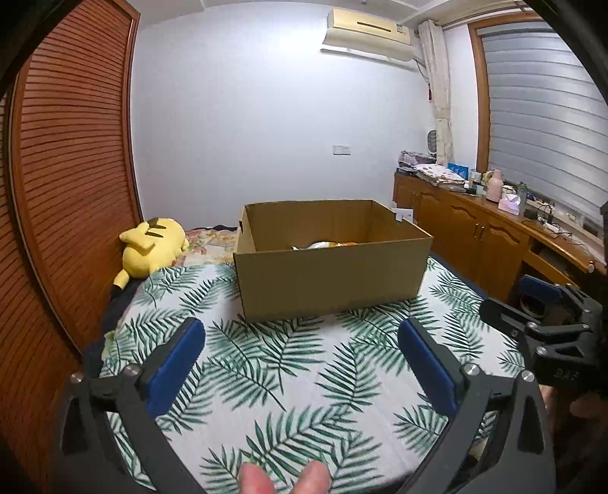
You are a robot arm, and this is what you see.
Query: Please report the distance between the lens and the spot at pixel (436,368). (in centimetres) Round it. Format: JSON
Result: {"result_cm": 7}
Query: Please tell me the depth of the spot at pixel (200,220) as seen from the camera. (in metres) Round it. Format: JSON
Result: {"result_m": 2.03}
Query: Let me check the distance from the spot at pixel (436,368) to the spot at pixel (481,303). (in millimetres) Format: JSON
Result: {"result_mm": 96}
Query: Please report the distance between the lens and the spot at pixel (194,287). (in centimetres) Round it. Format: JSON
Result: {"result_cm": 43}
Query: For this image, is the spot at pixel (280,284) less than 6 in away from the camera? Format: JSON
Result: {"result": false}
